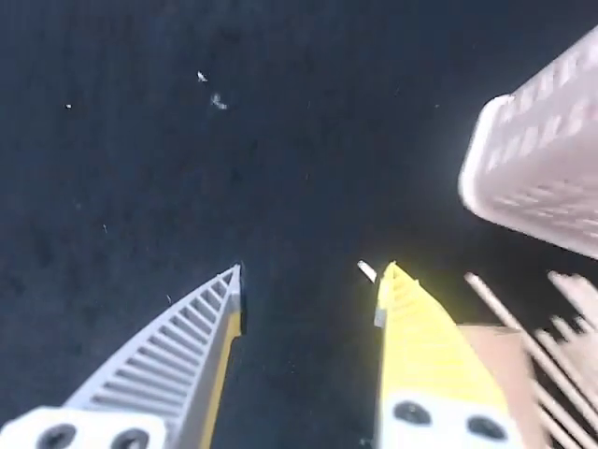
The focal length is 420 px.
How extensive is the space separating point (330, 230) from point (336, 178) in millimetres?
30

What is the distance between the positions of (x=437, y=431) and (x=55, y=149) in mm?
247

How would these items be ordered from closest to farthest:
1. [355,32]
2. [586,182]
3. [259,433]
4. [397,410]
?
[397,410], [586,182], [259,433], [355,32]

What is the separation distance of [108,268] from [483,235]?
209mm

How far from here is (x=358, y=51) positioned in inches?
9.81

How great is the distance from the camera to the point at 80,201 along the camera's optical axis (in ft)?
0.794

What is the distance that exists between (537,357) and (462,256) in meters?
0.065

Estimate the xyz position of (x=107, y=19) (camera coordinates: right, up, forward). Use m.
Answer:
(-0.107, 0.119, 0.253)

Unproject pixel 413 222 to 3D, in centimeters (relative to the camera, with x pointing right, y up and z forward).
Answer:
(7.0, -0.2, 23.8)

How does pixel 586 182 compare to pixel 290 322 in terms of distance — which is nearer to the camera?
pixel 586 182

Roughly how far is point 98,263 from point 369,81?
185 millimetres

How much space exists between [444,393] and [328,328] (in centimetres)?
15.2

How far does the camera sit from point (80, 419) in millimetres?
71

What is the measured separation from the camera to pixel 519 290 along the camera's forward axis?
0.762 feet

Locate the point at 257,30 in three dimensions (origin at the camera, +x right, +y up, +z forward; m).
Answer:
(-0.018, 0.111, 0.251)

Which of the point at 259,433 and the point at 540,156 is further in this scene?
the point at 259,433

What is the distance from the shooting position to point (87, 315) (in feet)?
0.771

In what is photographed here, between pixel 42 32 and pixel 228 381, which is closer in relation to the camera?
pixel 228 381

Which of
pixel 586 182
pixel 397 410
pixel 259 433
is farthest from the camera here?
pixel 259 433

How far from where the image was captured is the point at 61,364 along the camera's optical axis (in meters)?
0.232

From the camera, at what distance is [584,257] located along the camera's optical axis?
23.3cm

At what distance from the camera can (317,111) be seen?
0.246 meters

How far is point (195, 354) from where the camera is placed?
95 millimetres
